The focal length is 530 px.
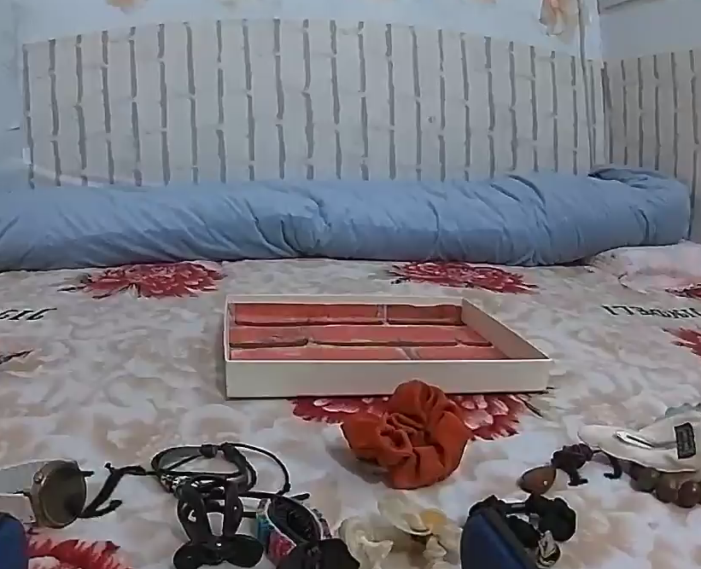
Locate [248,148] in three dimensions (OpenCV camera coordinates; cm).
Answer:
(-27.7, -39.2, 145.5)

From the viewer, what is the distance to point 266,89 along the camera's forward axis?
142.9cm

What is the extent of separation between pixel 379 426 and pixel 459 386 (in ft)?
0.578

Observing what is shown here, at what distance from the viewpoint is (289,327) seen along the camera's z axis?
0.657 metres

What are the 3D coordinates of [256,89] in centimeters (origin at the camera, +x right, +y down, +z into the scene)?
(-24.3, -56.1, 142.3)

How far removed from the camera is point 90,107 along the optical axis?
1331 millimetres

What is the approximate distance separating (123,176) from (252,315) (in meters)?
0.952

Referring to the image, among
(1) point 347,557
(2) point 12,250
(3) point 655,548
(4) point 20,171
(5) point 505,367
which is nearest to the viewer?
(1) point 347,557

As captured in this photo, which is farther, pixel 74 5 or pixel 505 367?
pixel 74 5

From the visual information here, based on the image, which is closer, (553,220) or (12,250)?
(12,250)

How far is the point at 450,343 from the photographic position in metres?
0.649

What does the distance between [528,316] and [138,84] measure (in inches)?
47.29

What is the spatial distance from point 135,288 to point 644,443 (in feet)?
2.474

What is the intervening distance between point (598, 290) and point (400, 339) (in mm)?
587

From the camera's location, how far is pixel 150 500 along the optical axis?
0.303m

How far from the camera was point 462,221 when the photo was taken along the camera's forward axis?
1157 mm

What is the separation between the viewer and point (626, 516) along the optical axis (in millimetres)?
307

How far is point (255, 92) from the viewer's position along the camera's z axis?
1.423m

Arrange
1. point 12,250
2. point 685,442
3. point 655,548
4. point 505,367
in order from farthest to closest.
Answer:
point 12,250, point 505,367, point 685,442, point 655,548

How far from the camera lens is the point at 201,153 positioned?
143.0 cm

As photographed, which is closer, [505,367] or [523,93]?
[505,367]

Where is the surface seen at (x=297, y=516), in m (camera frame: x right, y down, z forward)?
(-0.027, 0.132, 0.281)

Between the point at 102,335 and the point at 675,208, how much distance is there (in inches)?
52.40
